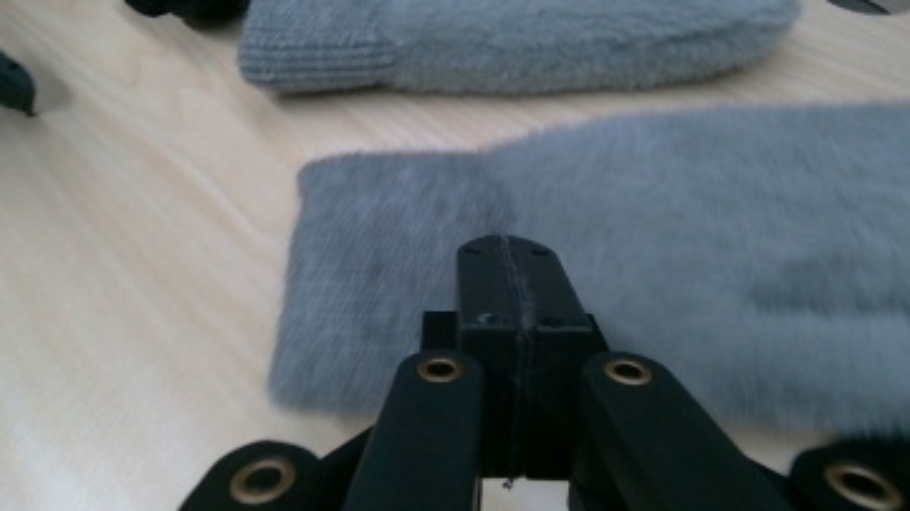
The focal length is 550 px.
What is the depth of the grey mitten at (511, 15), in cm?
20.9
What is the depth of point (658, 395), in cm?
6.6
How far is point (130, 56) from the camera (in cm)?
25.2
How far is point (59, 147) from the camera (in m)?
0.223
